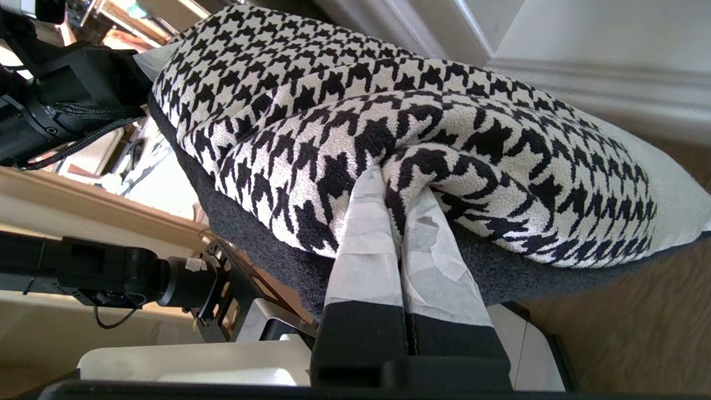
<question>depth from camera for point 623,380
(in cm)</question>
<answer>62 centimetres</answer>
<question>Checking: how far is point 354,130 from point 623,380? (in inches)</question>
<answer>30 inches</answer>
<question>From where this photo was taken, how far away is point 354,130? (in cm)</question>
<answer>13 centimetres</answer>
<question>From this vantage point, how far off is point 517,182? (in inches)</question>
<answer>5 inches</answer>
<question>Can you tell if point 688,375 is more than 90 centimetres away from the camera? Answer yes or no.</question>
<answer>no</answer>
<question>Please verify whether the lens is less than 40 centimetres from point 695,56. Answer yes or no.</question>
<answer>no</answer>
